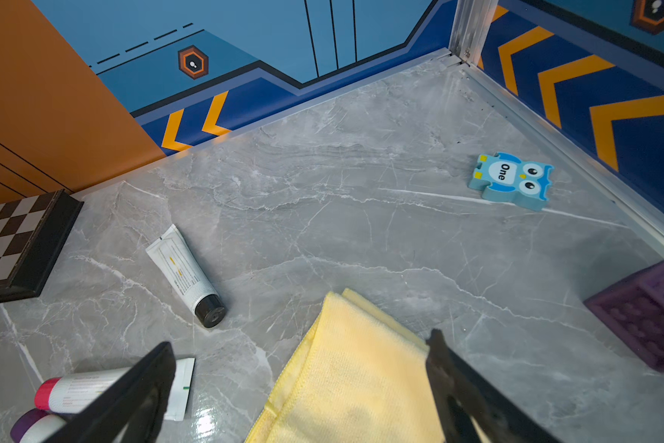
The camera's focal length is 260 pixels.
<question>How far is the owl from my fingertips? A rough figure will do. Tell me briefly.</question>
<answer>The gap is 308 millimetres.</answer>
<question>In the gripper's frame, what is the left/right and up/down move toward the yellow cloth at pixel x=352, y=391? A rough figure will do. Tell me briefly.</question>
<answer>Go 44 millimetres to the right and 140 millimetres down.</answer>
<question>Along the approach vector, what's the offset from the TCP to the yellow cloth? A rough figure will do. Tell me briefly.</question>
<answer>About 69 millimetres along the axis.</answer>
